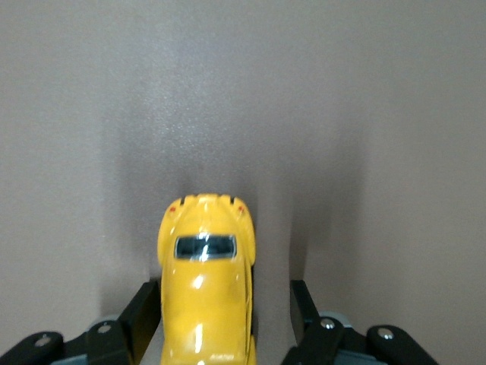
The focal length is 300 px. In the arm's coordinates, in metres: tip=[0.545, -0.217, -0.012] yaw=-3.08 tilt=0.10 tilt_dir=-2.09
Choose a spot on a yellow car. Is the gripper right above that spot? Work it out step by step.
Yellow car: at (206, 233)
Spot straight below the gripper: (225, 290)
Error right in the image ≈ -0.007 m
Error up in the image ≈ 0.039 m
Image right, in the arm's axes = (cos(yaw), sin(yaw)) = (cos(-3.08), sin(-3.08)) = (-0.998, -0.062)
Image up, in the arm's axes = (-sin(yaw), cos(yaw)) = (0.062, -0.998)
Move = error right × image right + error up × image up = -0.007 × (-0.998, -0.062) + 0.039 × (0.062, -0.998) = (0.009, -0.038) m
Target = tip + move = (0.545, -0.217) + (0.009, -0.038) = (0.554, -0.255) m
Distance to move = √(0.009² + (-0.038)²) = 0.039 m
Lined up (within 0.02 m)? 0.039 ≥ 0.02, so no
